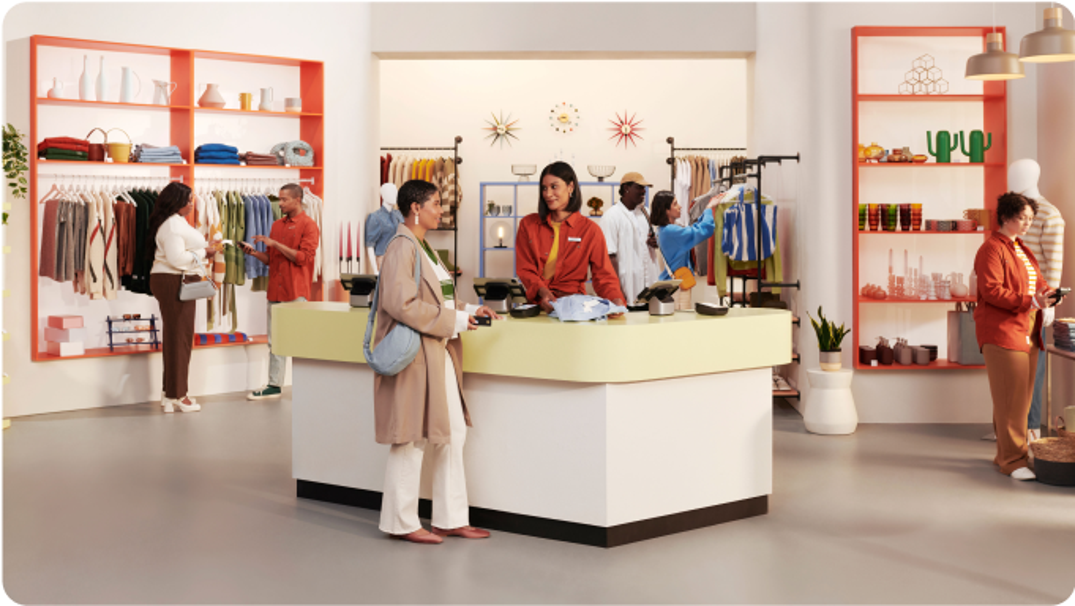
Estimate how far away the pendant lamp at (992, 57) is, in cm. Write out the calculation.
Opposite edges: (966, 64), (1023, 64)
Real span ~ 33.9 cm
Apparent span = 1023 - 966 = 57 px
Focal length ~ 940 px
Depth = focal length * real span / apparent span = 940 * 33.9 / 57 = 559.1 cm
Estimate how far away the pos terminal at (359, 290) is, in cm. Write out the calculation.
Opposite edges: (340, 280), (376, 280)
Real span ~ 17.3 cm
Apparent span = 376 - 340 = 36 px
Depth = focal length * real span / apparent span = 940 * 17.3 / 36 = 451.7 cm
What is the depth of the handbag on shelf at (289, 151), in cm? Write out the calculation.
Opposite edges: (269, 152), (313, 153)
Real span ~ 38.1 cm
Apparent span = sqrt((313 - 269)**2 + (153 - 152)**2) = 44 px
Depth = focal length * real span / apparent span = 940 * 38.1 / 44 = 814.0 cm
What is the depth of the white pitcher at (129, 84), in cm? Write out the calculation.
Opposite edges: (129, 67), (126, 102)
Real span ~ 27.6 cm
Apparent span = sqrt((129 - 126)**2 + (102 - 67)**2) = 35 px
Depth = focal length * real span / apparent span = 940 * 27.6 / 35 = 741.3 cm
